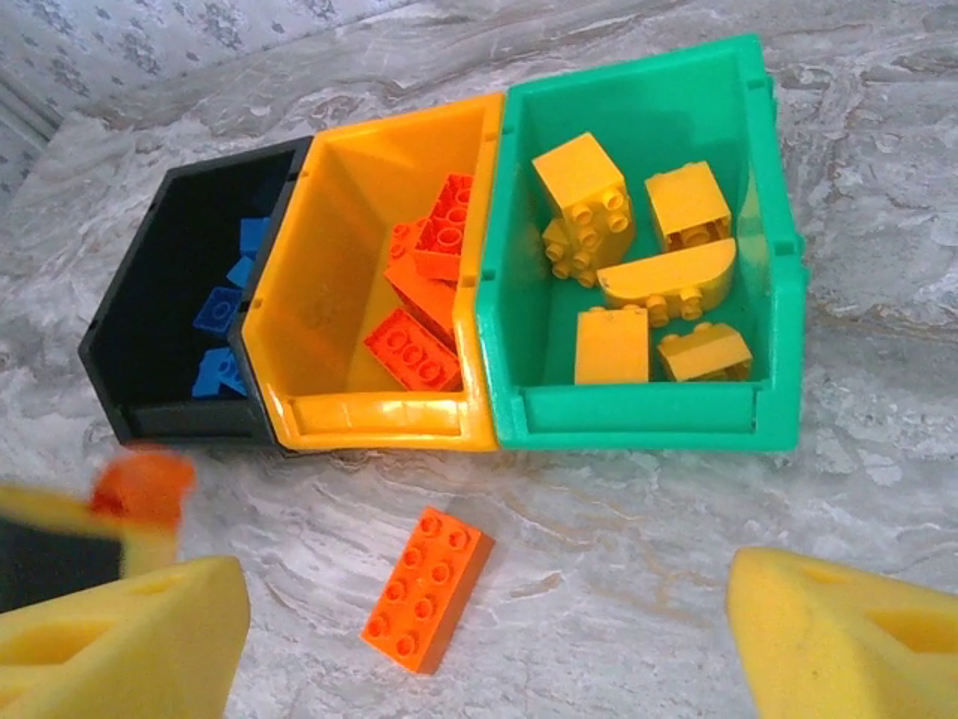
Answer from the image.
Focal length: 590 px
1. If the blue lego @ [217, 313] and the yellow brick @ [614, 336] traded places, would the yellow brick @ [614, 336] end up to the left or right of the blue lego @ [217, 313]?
Left
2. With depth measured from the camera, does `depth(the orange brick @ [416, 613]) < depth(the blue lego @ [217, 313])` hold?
Yes
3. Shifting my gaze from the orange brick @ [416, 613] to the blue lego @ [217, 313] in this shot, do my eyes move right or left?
Left
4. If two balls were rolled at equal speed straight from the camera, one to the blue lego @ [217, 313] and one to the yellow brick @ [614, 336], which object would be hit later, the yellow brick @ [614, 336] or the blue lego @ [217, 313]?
The blue lego
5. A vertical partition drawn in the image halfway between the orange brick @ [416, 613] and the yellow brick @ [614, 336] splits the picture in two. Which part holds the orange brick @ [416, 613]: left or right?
Left
